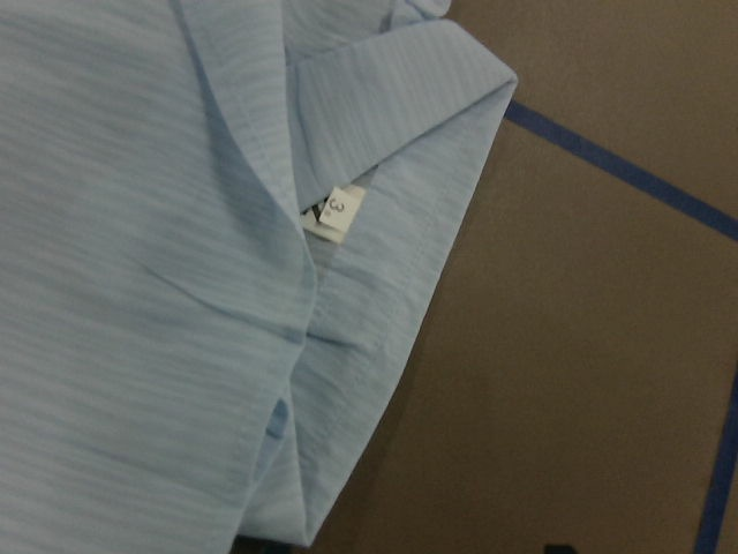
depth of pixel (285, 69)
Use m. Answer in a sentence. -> The camera is 0.21m from pixel (285, 69).
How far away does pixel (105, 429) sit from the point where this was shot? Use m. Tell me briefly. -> Looks like 0.17m.
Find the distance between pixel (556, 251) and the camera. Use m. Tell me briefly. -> Maybe 0.23m.
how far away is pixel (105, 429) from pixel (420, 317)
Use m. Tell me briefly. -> Close to 0.12m.
